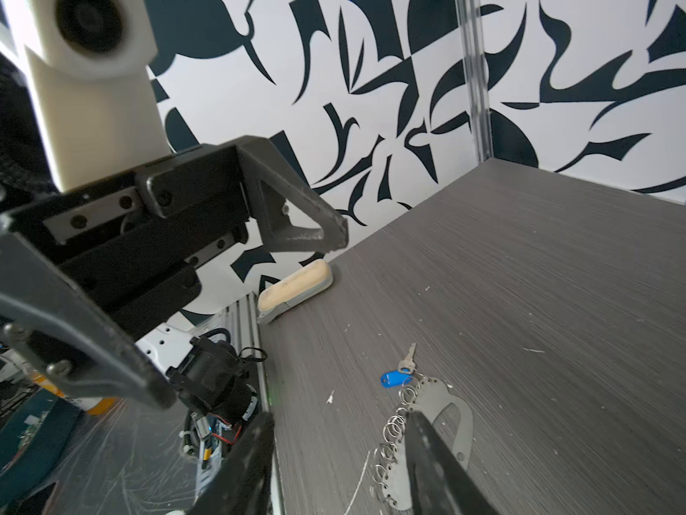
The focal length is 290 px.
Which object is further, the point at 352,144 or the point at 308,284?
the point at 352,144

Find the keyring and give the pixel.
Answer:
[434, 392]

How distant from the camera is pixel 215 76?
0.552m

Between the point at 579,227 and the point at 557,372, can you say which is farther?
the point at 579,227

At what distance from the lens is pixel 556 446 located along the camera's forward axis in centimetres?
30.1

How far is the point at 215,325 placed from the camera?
0.711 metres

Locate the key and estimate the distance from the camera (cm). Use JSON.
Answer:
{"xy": [407, 361], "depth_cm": 43.6}

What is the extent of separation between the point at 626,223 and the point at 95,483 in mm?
993

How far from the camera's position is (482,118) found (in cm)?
75.5

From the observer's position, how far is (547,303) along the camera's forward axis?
1.369 ft

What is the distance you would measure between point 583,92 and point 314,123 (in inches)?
20.42

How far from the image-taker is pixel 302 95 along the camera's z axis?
0.618m

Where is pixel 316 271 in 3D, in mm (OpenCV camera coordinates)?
(-60, 30, 637)

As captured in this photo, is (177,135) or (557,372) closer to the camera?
(557,372)

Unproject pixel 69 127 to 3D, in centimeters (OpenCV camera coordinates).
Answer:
(-10.8, -4.8, 11.3)

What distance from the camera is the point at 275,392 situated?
49.7cm

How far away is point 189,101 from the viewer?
21.83 inches

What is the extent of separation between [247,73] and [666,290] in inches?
29.07

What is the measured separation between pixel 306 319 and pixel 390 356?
0.209 m
